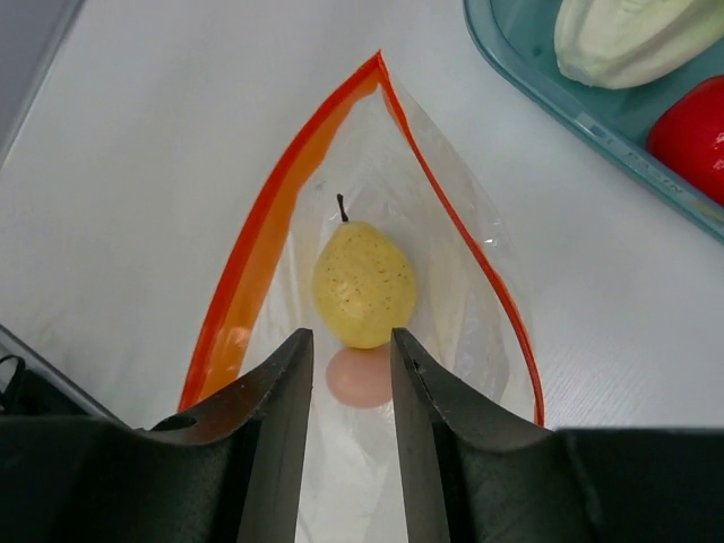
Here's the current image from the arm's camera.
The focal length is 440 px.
What distance is the surface at (273, 53) from the camera at? No need to be exact.
38 centimeters
The surface at (603, 505) is how far from the camera? No need to be exact.
3 centimeters
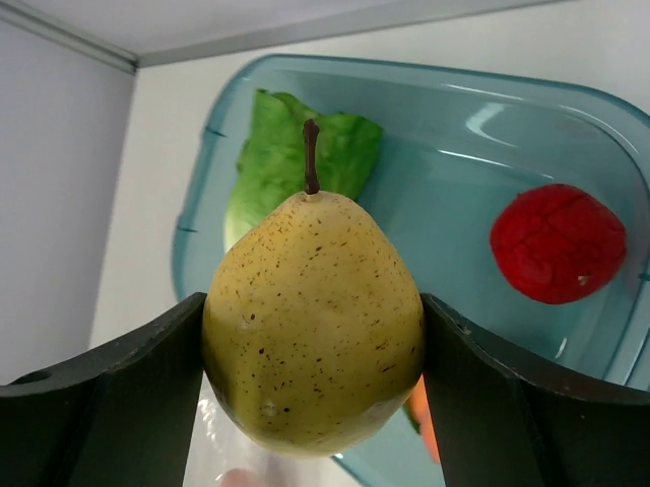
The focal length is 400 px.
What distance is the surface at (187, 371) from the camera at? No need to be exact.
11 centimeters
The surface at (452, 95) is how far from the camera? No need to be exact.
24 centimeters
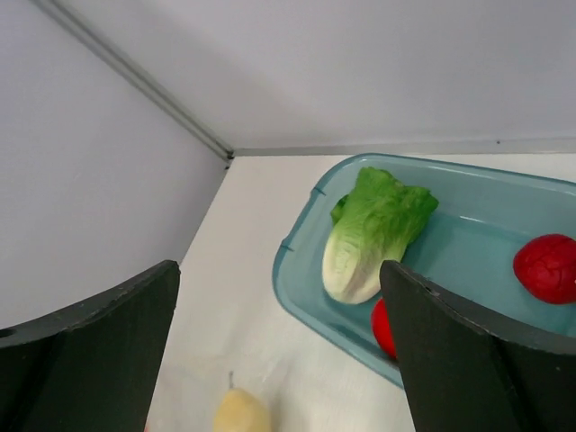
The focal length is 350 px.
What distance is the surface at (398, 167) from the camera at? No need to be exact.
47 centimeters
The surface at (151, 148) is how far from the camera? No need to be exact.
78 centimeters
